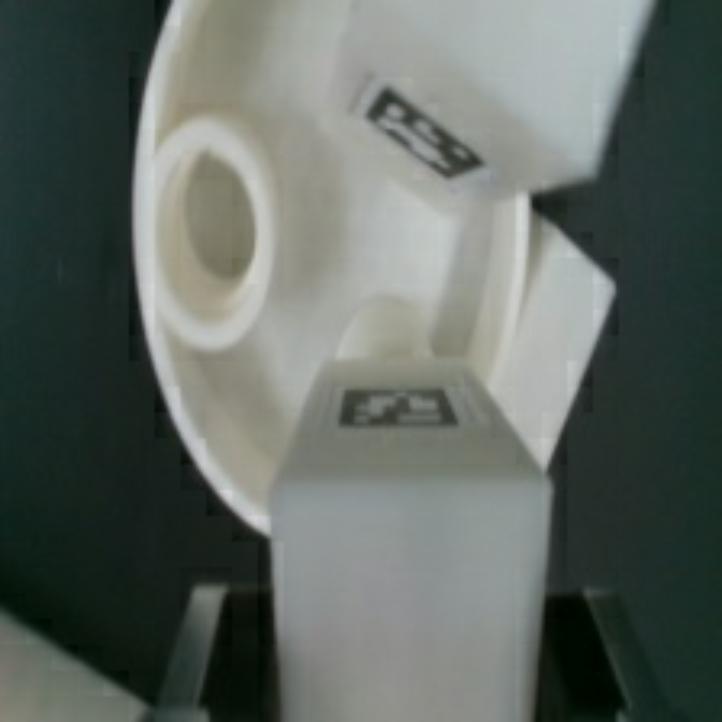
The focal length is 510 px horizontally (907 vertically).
Operator: What distance is there between point (56, 488) and point (539, 198), in m?
Robot: 0.17
Operator: Which has the larger depth value, point (481, 649) or point (575, 494)?
Robot: point (575, 494)
Operator: Calculate the distance from point (575, 494) to point (681, 104). Give it in m.
Robot: 0.08
Operator: Which one's further back, point (501, 130) or point (56, 488)?
Robot: point (56, 488)
Operator: What's the distance from my viewpoint to point (681, 104), in m?
Robot: 0.17
Operator: In this photo, does point (33, 539) lie less than 0.42 m from the point the shot was taken from? Write 1 for yes and 0 for no.
Robot: 1
